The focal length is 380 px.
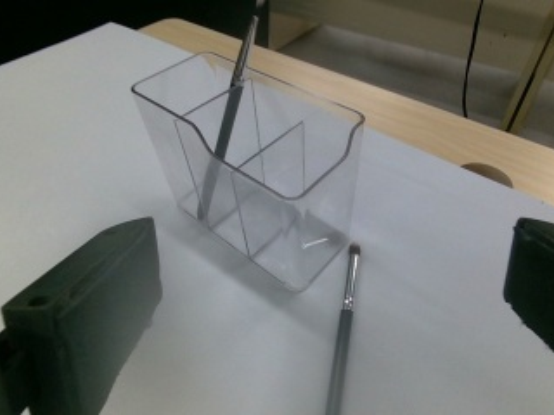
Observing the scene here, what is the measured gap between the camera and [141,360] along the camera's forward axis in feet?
0.71

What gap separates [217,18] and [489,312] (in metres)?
1.17

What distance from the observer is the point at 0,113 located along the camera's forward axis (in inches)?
15.95

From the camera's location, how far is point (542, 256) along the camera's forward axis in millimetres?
67

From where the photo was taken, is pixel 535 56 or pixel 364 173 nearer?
pixel 364 173

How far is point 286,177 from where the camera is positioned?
0.24 metres

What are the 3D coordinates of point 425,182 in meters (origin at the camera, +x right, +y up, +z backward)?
(0.119, 0.020, -0.294)

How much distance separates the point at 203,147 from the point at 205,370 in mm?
122

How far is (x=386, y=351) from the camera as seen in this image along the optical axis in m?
0.21

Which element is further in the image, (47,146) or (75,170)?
(47,146)

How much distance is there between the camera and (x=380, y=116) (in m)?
0.40

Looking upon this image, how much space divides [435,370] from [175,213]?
20.5cm

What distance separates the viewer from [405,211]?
27.4cm

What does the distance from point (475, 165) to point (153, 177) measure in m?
0.28

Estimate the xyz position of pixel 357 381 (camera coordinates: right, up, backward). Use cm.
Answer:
(4.3, -9.3, -19.8)

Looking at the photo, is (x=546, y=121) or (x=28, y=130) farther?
(x=546, y=121)

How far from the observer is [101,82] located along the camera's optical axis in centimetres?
43.7

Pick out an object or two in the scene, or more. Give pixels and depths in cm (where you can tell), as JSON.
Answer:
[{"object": "clear organizer", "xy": [255, 173]}, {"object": "loose brush", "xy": [343, 325], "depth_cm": 21.4}]
